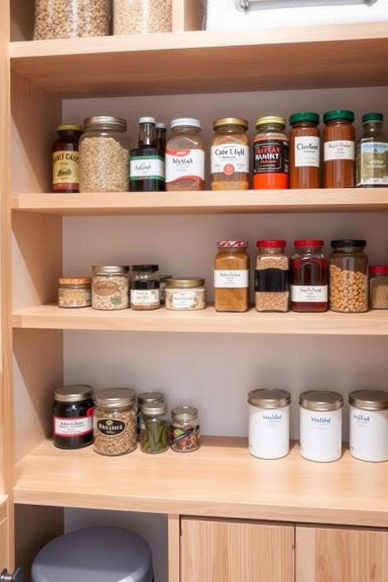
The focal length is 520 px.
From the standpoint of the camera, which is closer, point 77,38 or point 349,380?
point 77,38

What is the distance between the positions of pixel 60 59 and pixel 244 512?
985mm

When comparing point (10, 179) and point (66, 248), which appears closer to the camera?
point (10, 179)

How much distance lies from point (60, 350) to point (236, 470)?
0.58 metres

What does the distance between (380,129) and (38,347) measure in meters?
0.95

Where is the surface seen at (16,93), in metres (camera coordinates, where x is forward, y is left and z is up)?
(1.16, 0.40, 0.44)

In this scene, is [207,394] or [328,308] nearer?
[328,308]

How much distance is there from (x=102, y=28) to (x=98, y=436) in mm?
929

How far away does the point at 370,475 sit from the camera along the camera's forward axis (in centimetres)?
111

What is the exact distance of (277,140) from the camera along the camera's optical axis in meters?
1.08

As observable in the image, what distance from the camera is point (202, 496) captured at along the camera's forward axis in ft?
3.44

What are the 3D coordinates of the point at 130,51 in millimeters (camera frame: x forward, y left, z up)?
(1017, 125, 474)

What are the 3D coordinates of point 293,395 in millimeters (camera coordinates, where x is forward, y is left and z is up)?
(1335, -257, -270)

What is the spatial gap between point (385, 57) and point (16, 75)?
80cm

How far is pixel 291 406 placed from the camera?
133 cm

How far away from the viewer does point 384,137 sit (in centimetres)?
107

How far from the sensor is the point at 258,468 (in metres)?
1.17

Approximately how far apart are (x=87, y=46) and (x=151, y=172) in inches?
10.9

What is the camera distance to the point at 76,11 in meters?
1.08

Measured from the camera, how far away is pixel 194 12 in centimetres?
109

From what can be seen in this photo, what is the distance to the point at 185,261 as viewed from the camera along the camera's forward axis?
4.47ft
